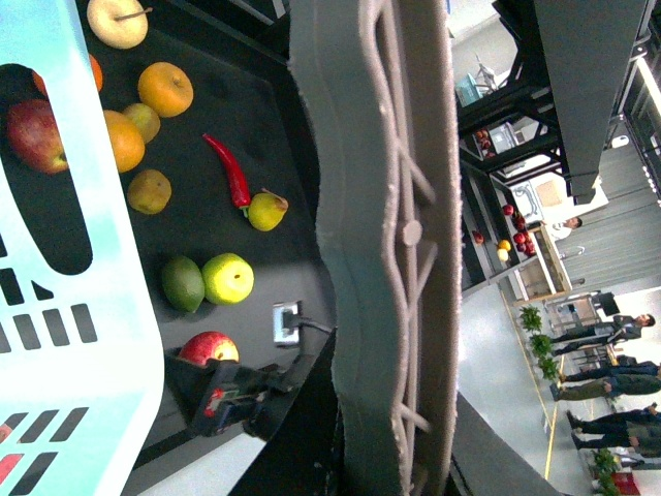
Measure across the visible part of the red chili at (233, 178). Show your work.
Real size ~ 13.0 cm
Edge pixels: (215, 139), (246, 206)
Size in pixels = sqrt((246 - 215)**2 + (206 - 139)**2) = 74 px
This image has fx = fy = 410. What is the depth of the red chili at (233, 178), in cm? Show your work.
Distance from the camera = focal length * real size / size in pixels = 410 * 13.0 / 74 = 72.0 cm
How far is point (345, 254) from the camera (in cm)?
6.5
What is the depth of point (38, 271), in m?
0.243
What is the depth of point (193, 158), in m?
0.676
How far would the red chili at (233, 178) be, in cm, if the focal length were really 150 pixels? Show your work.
Distance from the camera = focal length * real size / size in pixels = 150 * 13.0 / 74 = 26.4 cm
